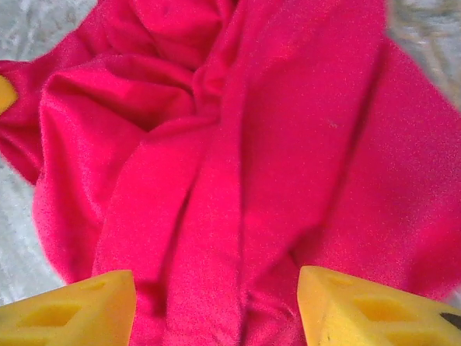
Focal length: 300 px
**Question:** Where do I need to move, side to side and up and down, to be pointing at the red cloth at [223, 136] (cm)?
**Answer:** Right 0.4 centimetres, then up 2.3 centimetres

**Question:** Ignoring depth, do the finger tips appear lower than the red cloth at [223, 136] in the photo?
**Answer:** Yes

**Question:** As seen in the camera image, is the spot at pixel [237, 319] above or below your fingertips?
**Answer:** Below

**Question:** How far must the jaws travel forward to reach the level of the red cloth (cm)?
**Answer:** 6.9 centimetres

